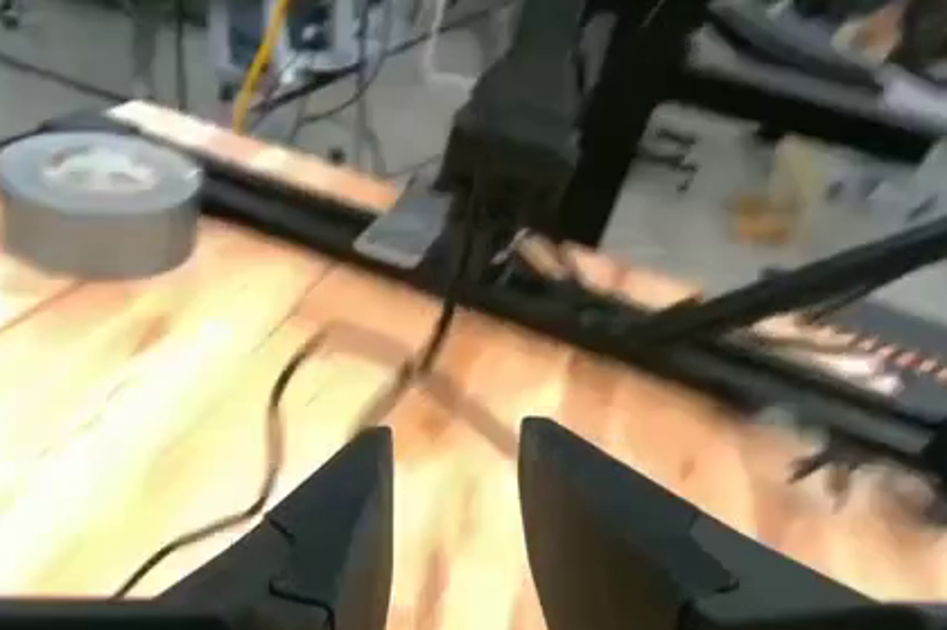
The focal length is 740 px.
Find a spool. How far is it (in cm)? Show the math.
Position in the image: (98, 190)
Edges: (1, 206), (197, 206)
Size in pixels = 197 - 1 = 196 px
Actual size: about 12.3 cm
Distance = focal length * actual size / size in pixels = 740 * 12.3 / 196 = 46.4 cm
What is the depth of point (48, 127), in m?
0.612
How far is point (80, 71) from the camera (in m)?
2.795
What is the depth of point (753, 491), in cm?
44.3
